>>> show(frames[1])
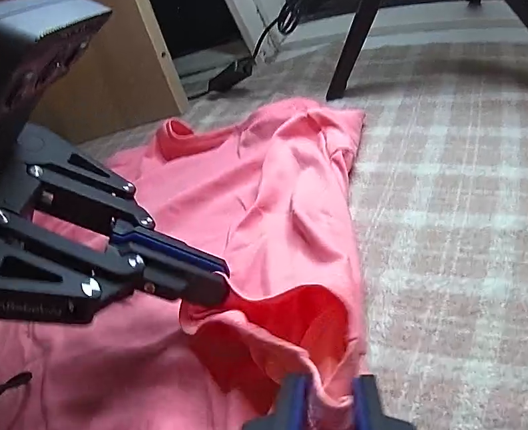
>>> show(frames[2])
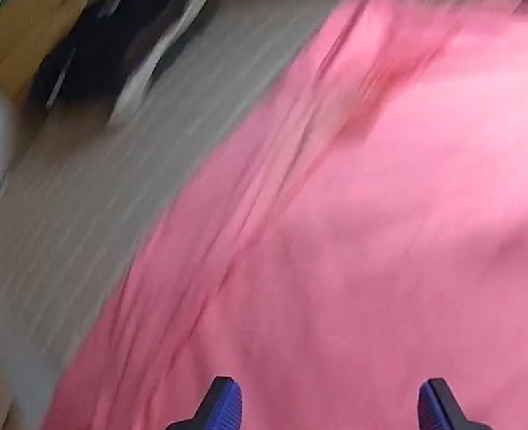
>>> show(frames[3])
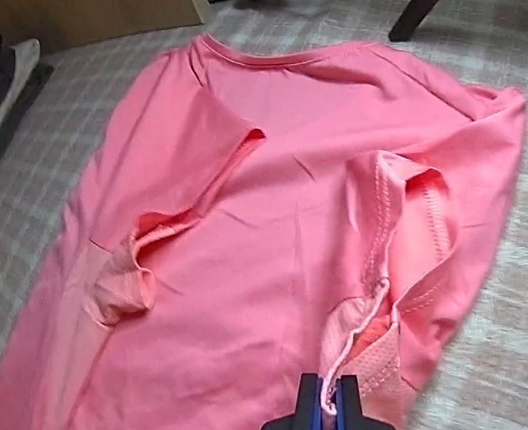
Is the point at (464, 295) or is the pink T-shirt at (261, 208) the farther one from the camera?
the pink T-shirt at (261, 208)
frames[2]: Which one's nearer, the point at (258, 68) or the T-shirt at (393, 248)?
the T-shirt at (393, 248)
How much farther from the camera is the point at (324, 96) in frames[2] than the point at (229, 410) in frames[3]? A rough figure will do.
162 millimeters
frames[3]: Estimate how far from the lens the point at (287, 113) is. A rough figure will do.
264 millimeters
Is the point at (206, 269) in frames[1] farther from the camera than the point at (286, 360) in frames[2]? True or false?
false
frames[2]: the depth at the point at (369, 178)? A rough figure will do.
280 millimeters
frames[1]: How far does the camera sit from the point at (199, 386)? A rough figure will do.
174 millimeters
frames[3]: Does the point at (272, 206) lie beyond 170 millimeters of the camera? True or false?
true
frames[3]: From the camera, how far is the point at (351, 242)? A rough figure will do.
191 millimeters
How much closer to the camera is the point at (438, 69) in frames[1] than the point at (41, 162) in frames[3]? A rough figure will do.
114 millimeters
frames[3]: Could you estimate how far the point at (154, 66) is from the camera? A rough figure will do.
348 millimeters
